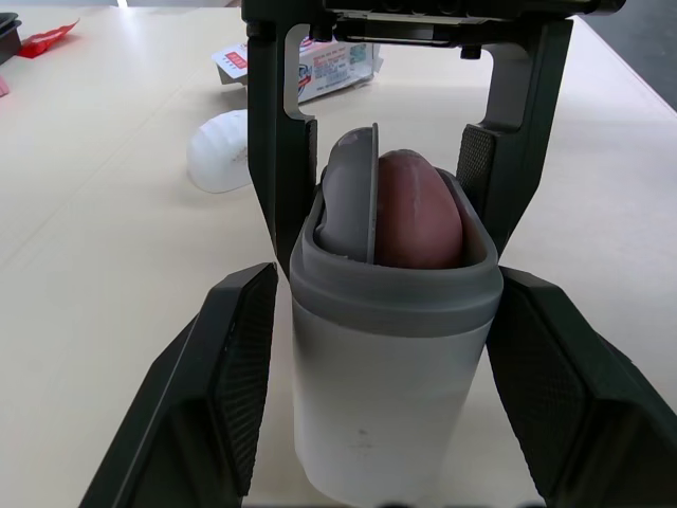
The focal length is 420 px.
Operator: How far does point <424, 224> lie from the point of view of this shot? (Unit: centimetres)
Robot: 8.2 centimetres.
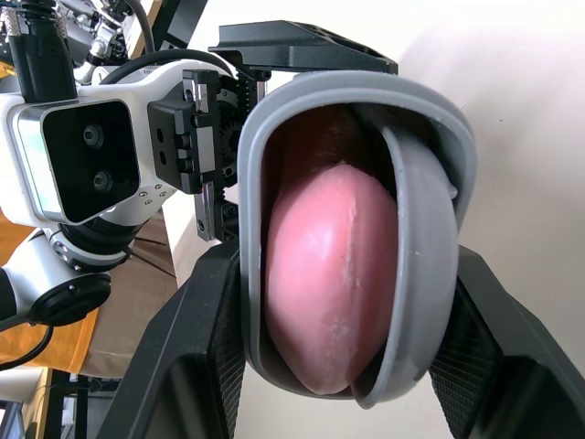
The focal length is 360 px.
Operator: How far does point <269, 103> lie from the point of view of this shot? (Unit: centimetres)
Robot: 6.1 centimetres.
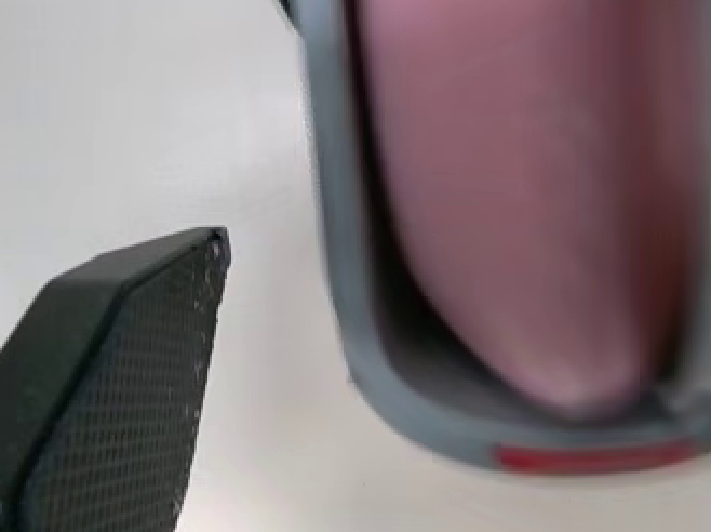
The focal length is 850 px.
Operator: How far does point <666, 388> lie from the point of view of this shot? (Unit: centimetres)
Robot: 7.0 centimetres.
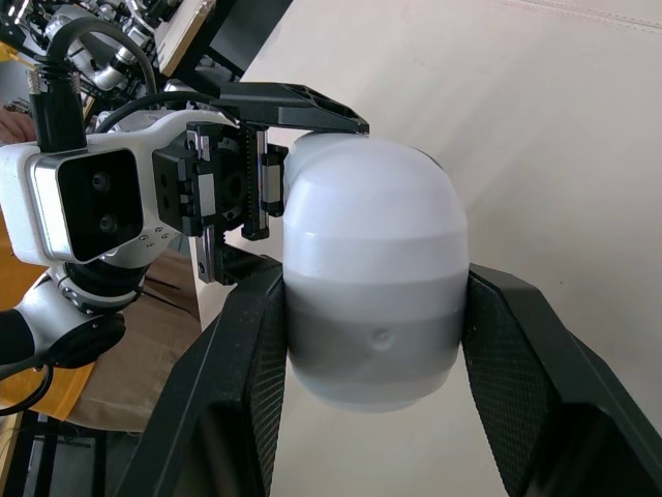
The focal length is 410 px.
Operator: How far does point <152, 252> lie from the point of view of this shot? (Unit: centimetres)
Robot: 28.9 centimetres.
